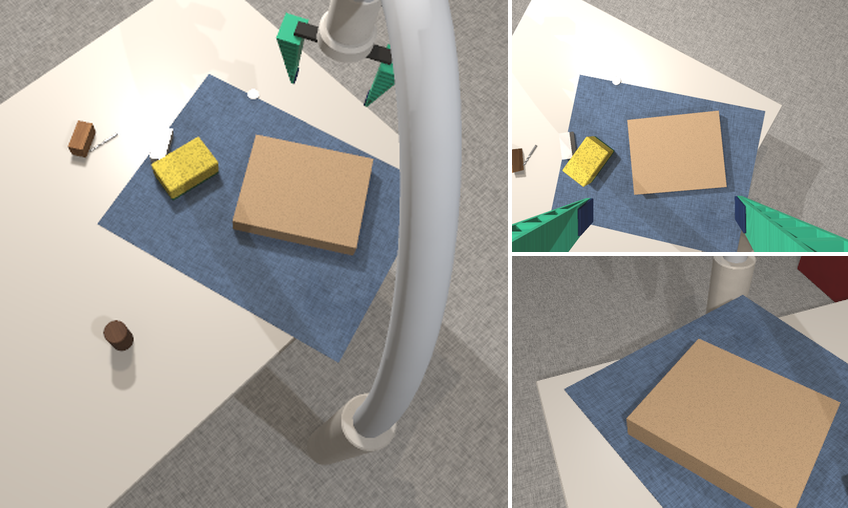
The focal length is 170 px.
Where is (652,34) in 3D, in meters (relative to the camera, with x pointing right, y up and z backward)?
(-0.179, 0.585, -1.115)

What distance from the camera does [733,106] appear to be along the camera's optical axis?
45.4 cm

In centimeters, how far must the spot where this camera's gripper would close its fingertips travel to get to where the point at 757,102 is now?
41.1

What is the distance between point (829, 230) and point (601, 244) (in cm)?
129.3

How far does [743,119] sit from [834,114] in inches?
38.79

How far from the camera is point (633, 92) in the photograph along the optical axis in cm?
46.6

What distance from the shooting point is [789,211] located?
1.063m

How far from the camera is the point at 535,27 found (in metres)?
0.481

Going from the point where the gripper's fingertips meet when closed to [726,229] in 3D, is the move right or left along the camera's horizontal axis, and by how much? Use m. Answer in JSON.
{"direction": "right", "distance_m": 0.129}

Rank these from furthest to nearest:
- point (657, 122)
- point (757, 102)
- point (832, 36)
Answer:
point (832, 36) > point (757, 102) > point (657, 122)

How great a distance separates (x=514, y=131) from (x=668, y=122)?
43.0 cm

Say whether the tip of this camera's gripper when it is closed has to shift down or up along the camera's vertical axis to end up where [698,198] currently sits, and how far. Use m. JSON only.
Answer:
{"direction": "down", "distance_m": 0.132}

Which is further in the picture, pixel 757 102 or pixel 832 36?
pixel 832 36

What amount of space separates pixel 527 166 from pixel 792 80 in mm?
1318

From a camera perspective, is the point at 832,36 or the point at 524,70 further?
the point at 832,36

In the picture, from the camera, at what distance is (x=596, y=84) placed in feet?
1.543

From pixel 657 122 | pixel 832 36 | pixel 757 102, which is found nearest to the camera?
pixel 657 122

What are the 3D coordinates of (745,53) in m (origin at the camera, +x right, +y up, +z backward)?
(0.404, 0.453, -1.089)

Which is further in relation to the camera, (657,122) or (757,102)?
(757,102)

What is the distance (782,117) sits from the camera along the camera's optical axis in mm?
1073

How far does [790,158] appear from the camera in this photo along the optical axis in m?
1.067

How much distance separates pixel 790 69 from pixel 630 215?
1.174 meters

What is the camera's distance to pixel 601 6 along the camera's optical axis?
1.132m

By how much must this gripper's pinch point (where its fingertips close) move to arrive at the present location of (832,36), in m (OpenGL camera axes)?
(0.940, 0.601, -0.947)

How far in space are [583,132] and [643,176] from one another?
0.674 ft

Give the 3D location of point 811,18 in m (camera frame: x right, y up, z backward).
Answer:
(0.806, 0.664, -1.075)

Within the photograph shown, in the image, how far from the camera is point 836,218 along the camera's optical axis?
105.1cm
